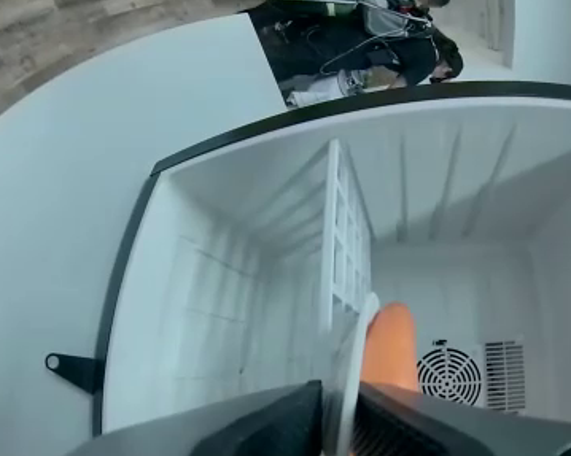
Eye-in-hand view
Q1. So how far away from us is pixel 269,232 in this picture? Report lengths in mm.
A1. 304 millimeters, roughly.

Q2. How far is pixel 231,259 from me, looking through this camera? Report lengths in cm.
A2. Somewhere near 29.8 centimeters.

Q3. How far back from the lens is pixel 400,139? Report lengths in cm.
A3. Around 15.4 centimeters.

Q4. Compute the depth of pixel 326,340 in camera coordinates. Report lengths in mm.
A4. Roughly 109 millimeters from the viewpoint.

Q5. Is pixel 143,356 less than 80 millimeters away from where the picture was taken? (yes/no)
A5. No.

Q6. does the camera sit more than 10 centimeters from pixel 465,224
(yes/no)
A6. Yes.

